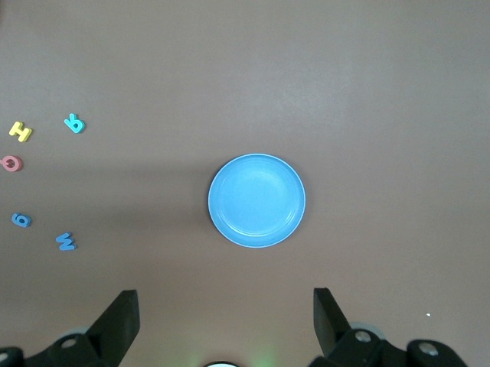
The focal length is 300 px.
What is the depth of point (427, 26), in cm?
56.2
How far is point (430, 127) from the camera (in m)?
0.60
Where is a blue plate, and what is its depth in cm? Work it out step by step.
Pixel: (257, 198)
Endpoints: (208, 200), (305, 200)
Apparent size = 305 - 208 = 97 px
Actual size ~ 19.7 cm
Depth = focal length * actual size / apparent size = 300 * 19.7 / 97 = 60.9 cm
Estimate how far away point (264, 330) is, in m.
0.69
